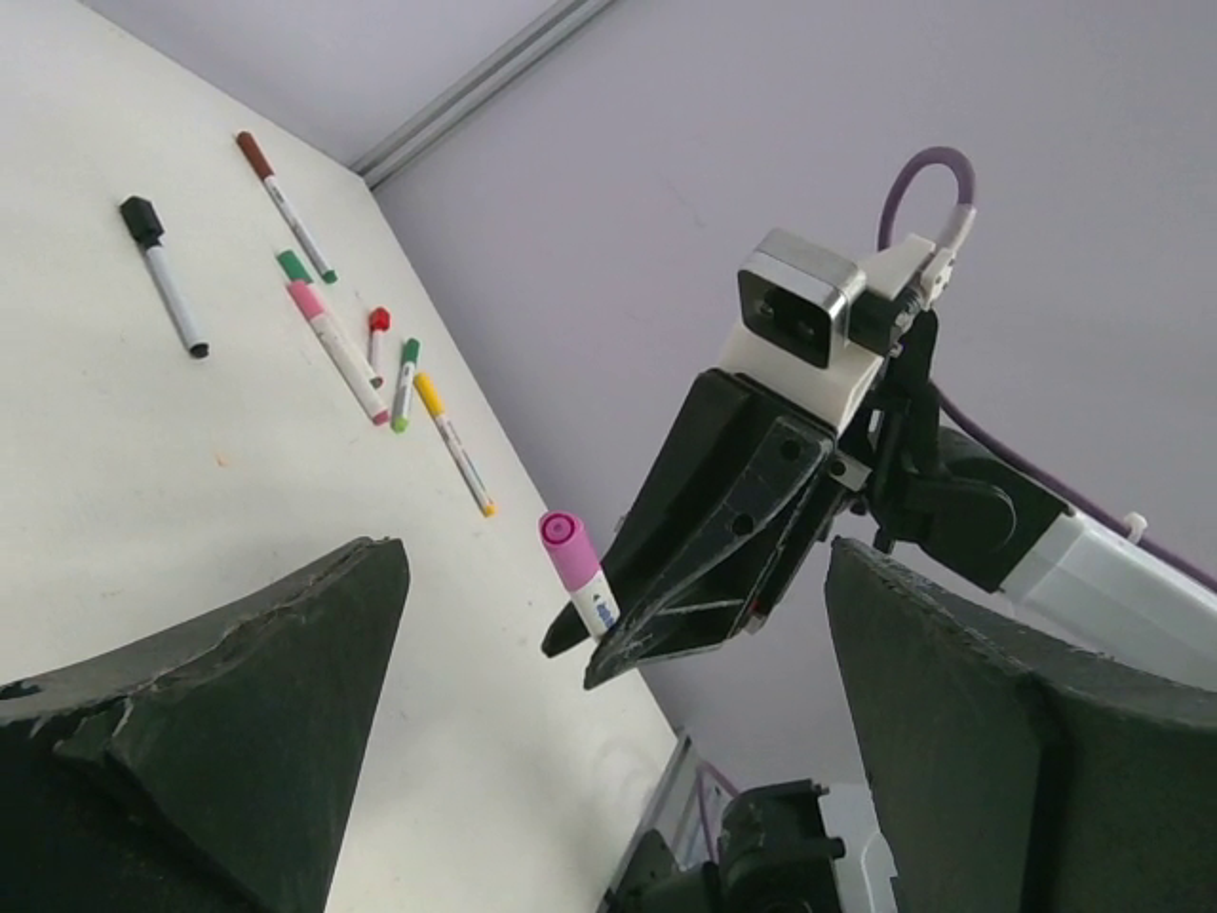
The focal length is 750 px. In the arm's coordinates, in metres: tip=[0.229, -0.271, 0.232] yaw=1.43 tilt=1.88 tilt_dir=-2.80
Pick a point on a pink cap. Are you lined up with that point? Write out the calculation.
Pink cap: at (563, 533)
Spot straight below the gripper: below the image
Error right in the image ~ 0.005 m
Error up in the image ~ 0.048 m
Image right, in the arm's axes = (cos(yaw), sin(yaw)) = (cos(1.43), sin(1.43)) = (0.140, 0.990)
Image up, in the arm's axes = (-sin(yaw), cos(yaw)) = (-0.990, 0.140)
Move = error right * image right + error up * image up = 0.005 * (0.140, 0.990) + 0.048 * (-0.990, 0.140) = (-0.047, 0.012) m
Goal = tip + move = (0.229, -0.271) + (-0.047, 0.012) = (0.182, -0.259) m
Distance to move = sqrt((-0.047)**2 + 0.012**2) = 0.049 m
Lined up (within 0.02 m)? 0.049 >= 0.02, so no
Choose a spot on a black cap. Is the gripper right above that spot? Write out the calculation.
Black cap: at (141, 219)
Spot straight below the gripper: below the image
Error right in the image ~ -0.211 m
Error up in the image ~ 0.300 m
Image right, in the arm's axes = (cos(yaw), sin(yaw)) = (cos(1.43), sin(1.43)) = (0.140, 0.990)
Image up, in the arm's axes = (-sin(yaw), cos(yaw)) = (-0.990, 0.140)
Move = error right * image right + error up * image up = -0.211 * (0.140, 0.990) + 0.300 * (-0.990, 0.140) = (-0.327, -0.167) m
Goal = tip + move = (0.229, -0.271) + (-0.327, -0.167) = (-0.098, -0.438) m
Distance to move = sqrt((-0.327)**2 + (-0.167)**2) = 0.367 m
Lined up (within 0.02 m)? 0.367 >= 0.02, so no
